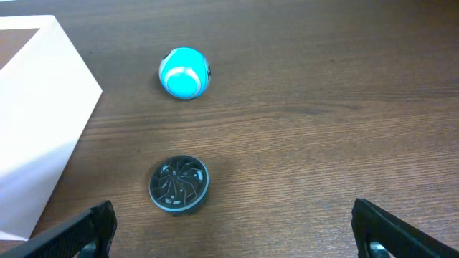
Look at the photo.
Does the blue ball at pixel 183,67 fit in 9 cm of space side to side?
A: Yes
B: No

A

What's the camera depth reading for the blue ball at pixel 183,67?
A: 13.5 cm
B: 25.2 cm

B

